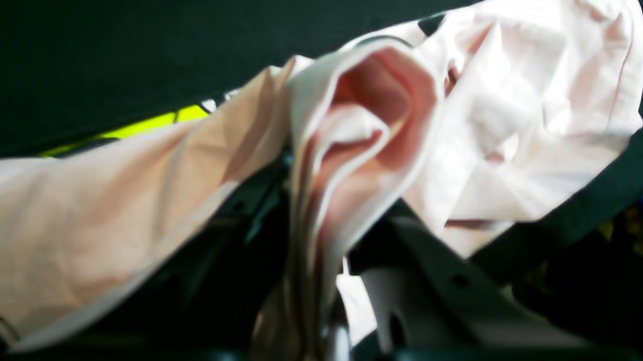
Give me the depth of the spot at x=590, y=212. Report lengths in centimeters. Return JSON. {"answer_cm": 31.7}
Which one is more distant from the lens: the spot at x=349, y=8 or the spot at x=103, y=197? Return JSON. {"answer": "spot at x=349, y=8"}
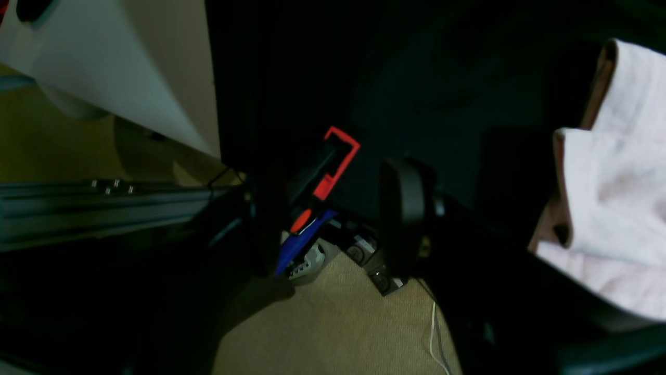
Give me the depth of the red clamp near x=324, y=187. Report lengths in centimeters. Return JSON. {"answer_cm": 22.2}
Which one is more distant from the lens: the spot at x=356, y=273 or the spot at x=18, y=45? Return JSON. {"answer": "spot at x=356, y=273"}
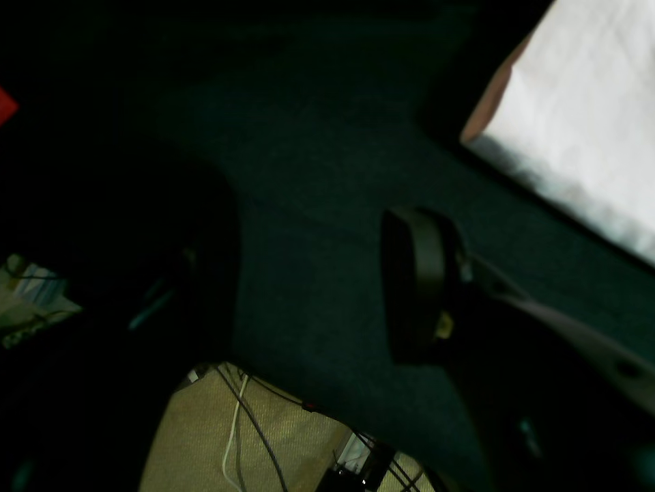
Give me the depth of the spot at x=304, y=45. Report lengths in centimeters. Return JSON. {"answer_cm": 16.9}
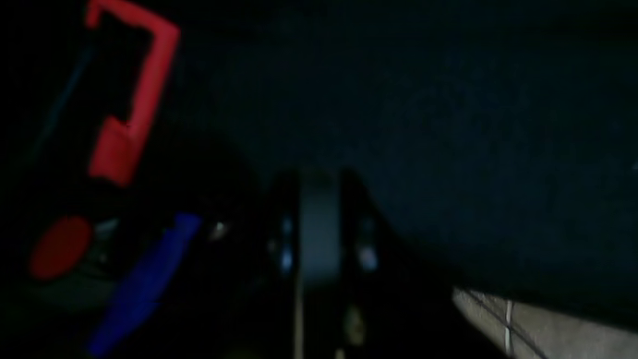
Give me the depth of the black cloth near x=543, y=121. Report lengths in centimeters. Return JSON. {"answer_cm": 12.0}
